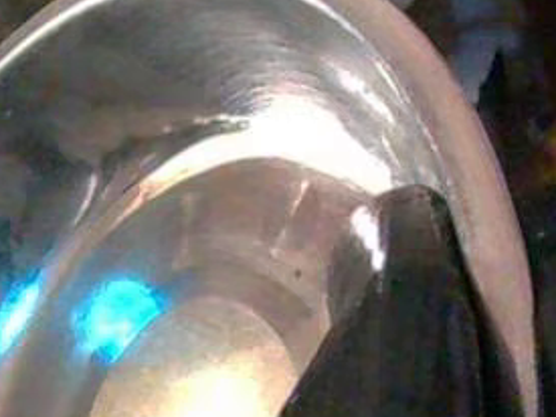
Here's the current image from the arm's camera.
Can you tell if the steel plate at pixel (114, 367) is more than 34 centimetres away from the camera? No.
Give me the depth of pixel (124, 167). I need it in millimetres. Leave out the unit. 180
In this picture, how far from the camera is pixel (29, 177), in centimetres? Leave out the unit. 18.7
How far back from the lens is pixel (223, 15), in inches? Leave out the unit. 5.3
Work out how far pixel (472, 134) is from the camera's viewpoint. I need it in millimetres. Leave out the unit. 84
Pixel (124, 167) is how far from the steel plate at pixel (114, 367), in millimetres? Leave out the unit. 42
